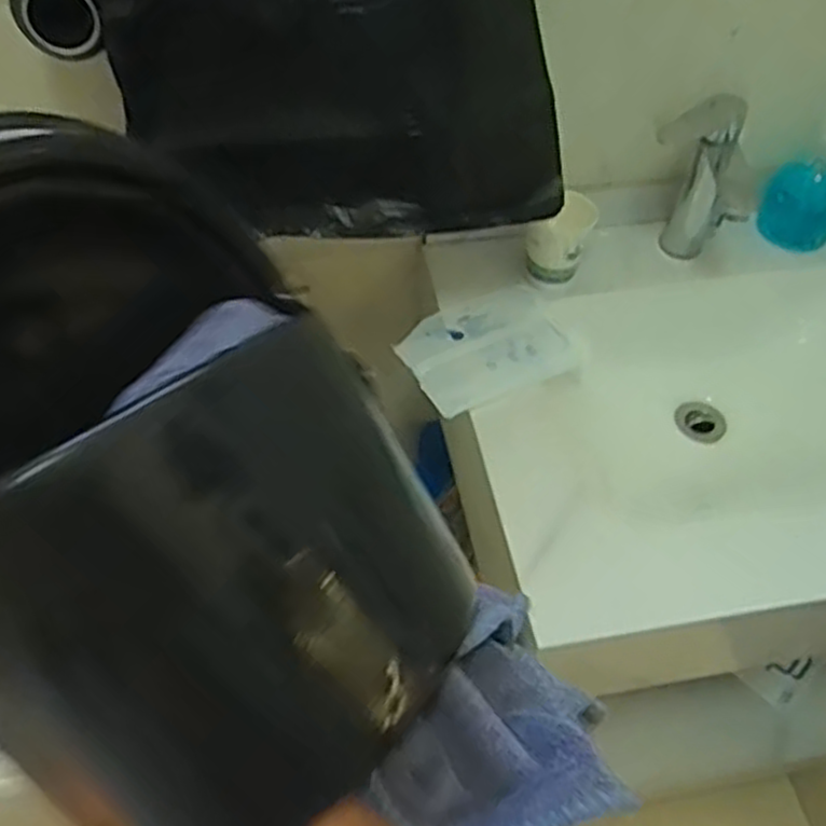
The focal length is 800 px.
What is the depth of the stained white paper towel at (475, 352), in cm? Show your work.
Endpoints: (420, 389), (563, 332)
Physical size: about 16.0 cm
Size in pixels = sqrt((563 - 420)^2 + (389 - 332)^2) = 154 px
Depth = focal length * physical size / size in pixels = 800 * 16.0 / 154 = 83.1 cm
